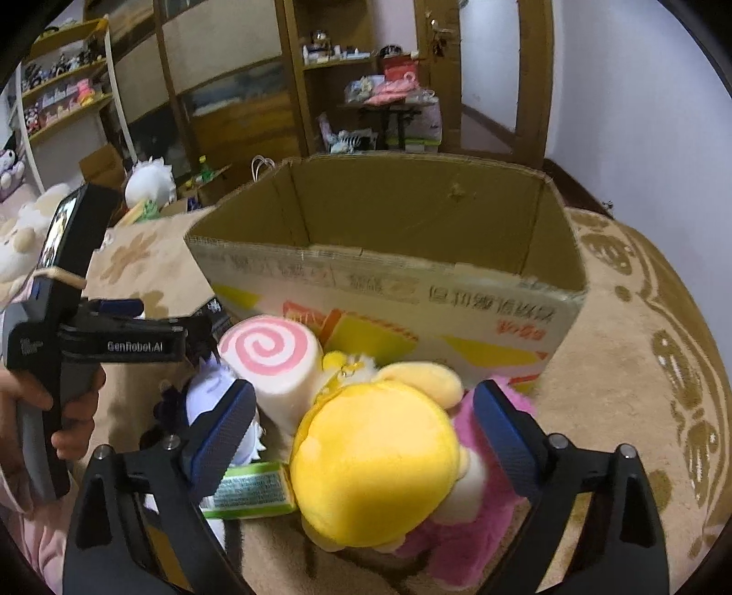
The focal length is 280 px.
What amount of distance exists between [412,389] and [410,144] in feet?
4.85

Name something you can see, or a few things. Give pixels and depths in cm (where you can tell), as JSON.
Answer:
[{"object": "white-haired doll", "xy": [215, 394]}, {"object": "swirl roll", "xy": [275, 362], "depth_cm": 15.4}, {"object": "yellow plush", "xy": [378, 462], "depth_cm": 10.4}, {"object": "pink plush", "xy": [471, 531], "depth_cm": 9.8}, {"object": "box", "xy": [412, 238], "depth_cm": 27.2}, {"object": "green pack", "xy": [250, 490], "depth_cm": 10.9}]

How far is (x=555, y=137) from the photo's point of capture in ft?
4.55

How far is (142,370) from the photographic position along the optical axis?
0.22m

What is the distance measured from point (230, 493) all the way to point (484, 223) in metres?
0.27

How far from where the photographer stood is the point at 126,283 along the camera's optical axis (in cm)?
34.3

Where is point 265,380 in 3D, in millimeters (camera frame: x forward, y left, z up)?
(145, 55, -42)

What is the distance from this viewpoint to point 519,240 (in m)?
0.22

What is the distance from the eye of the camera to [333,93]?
1.15m

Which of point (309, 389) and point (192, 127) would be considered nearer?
point (309, 389)

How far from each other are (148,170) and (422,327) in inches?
46.93

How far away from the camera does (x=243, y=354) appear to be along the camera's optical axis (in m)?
0.16

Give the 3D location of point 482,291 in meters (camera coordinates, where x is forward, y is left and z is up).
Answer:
(0.109, -0.048, 0.005)

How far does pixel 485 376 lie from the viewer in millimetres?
154

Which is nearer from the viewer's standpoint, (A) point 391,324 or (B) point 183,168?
(A) point 391,324

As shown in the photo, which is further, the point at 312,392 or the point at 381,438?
the point at 312,392

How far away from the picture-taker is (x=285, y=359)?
0.15 meters

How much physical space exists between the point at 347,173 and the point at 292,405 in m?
0.20
